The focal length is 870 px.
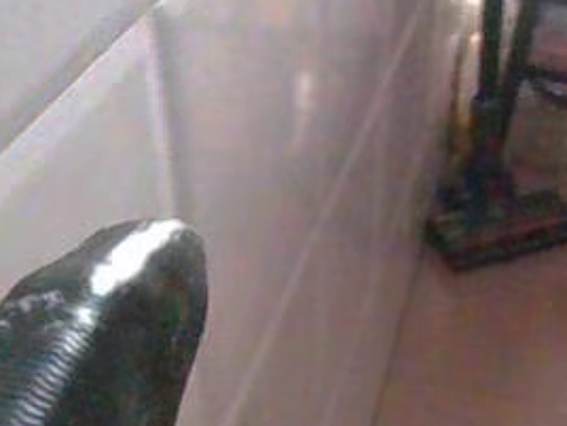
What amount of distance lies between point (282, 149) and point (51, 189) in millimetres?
201

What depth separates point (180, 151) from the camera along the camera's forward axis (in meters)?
0.31

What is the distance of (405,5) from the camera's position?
0.70 metres

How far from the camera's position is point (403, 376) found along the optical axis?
3.382ft

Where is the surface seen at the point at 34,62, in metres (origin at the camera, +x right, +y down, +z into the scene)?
(-0.058, -0.036, 0.218)

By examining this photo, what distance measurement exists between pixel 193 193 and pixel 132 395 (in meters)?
0.24

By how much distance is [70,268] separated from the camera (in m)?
0.09

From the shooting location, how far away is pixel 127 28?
258mm

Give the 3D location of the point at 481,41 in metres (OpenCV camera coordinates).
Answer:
(0.258, -0.224, 1.109)

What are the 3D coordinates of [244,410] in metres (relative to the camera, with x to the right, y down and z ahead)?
(-0.018, 0.100, 0.449)

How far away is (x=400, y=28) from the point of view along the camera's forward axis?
2.283ft

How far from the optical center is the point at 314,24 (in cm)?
44.1

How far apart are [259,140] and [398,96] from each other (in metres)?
0.38

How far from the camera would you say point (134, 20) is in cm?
26.0

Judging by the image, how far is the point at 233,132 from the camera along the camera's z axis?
357 mm
